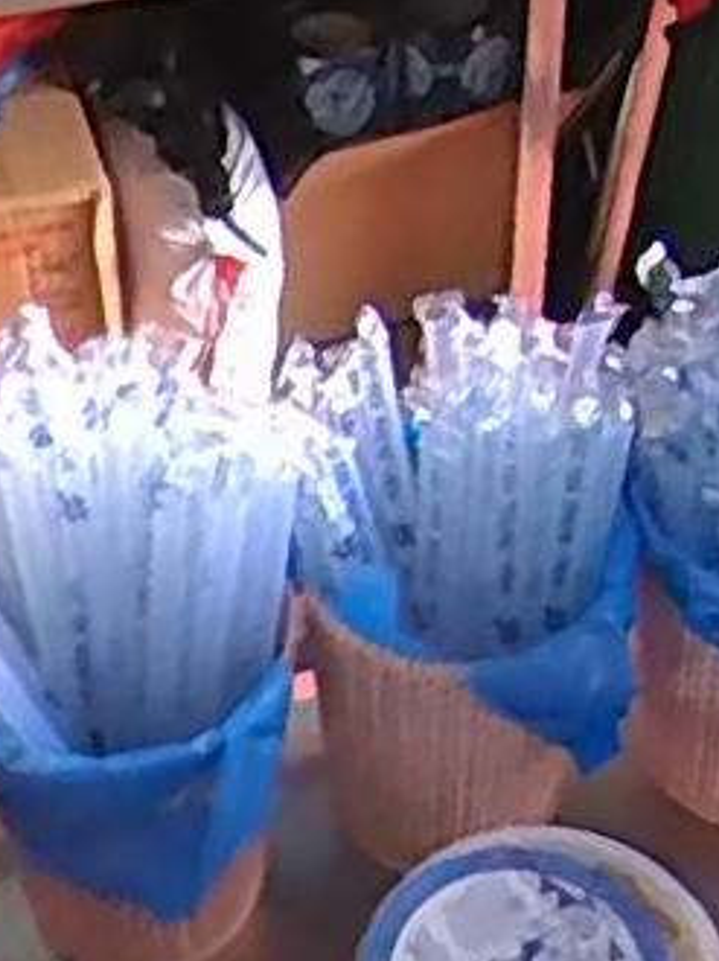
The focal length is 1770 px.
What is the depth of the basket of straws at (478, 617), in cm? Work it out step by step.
Endpoints: (445, 291), (496, 829)
Real size ≈ 23.5 cm
Apparent size = sqrt((496 - 445)^2 + (829 - 291)^2) = 540 px
Distance = focal length * real size / apparent size = 1770 * 23.5 / 540 = 77.0 cm
